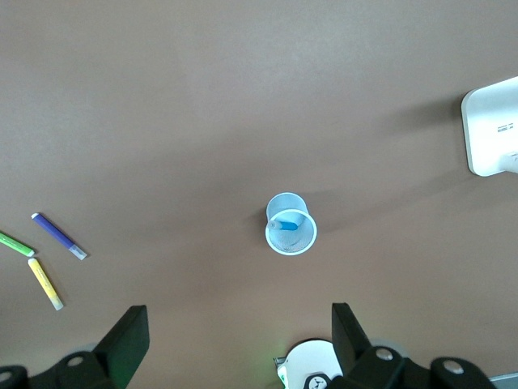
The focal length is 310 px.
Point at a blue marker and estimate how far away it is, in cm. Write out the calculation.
Location: (47, 226)
Edges: (33, 214), (84, 257)
Size in the image = √((84 − 33)² + (257 − 214)²) = 67 px
Actual size ≈ 13.3 cm
Depth = focal length × actual size ÷ size in the image = 310 × 13.3 ÷ 67 = 61.5 cm
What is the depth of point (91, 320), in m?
0.73
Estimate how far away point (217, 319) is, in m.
0.73
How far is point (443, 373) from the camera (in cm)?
9.3
